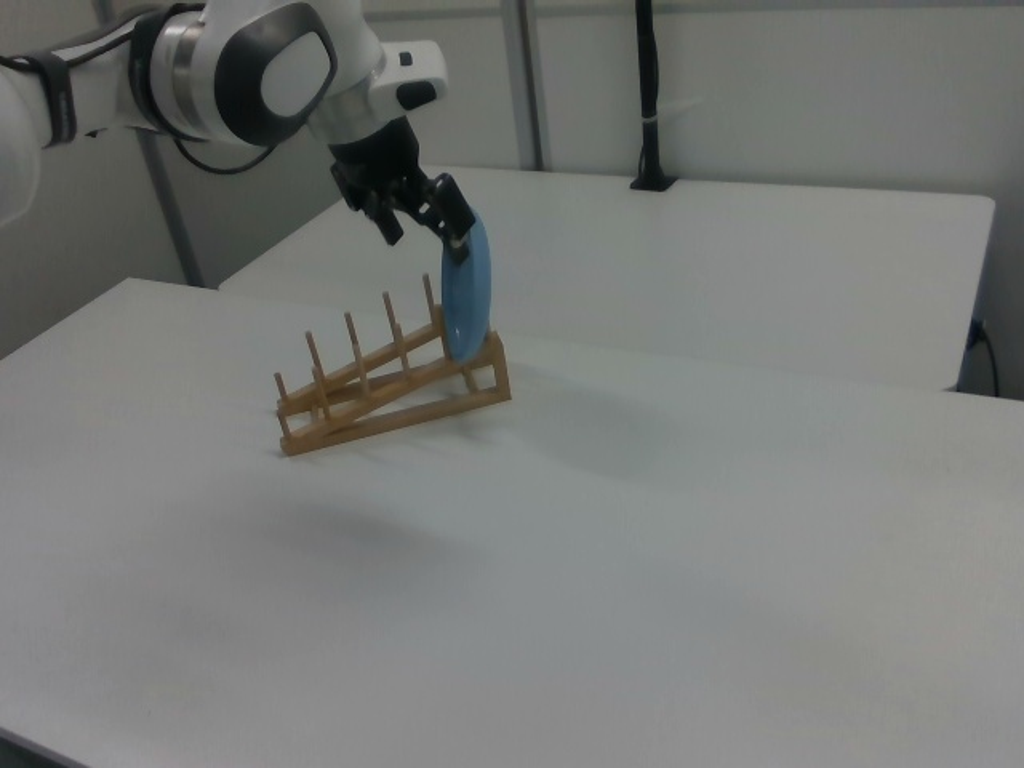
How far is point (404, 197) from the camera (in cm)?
90.2
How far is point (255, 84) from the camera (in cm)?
69.8
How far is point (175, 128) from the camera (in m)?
0.759
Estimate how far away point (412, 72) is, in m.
0.811
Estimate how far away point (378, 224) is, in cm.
97.8
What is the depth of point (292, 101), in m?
0.724
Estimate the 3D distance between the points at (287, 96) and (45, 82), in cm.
16.7
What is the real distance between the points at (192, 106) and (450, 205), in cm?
24.8
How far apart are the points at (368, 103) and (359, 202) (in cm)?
17.8
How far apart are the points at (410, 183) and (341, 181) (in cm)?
10.1
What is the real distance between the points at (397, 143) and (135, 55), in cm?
22.3
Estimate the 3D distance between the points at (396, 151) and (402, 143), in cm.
1.0
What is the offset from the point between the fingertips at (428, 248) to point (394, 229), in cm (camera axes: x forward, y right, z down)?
1.6, -3.6, -2.2
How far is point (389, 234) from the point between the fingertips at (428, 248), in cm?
4.6
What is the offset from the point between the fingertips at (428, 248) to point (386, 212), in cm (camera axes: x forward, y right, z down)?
0.0, -4.2, -3.7
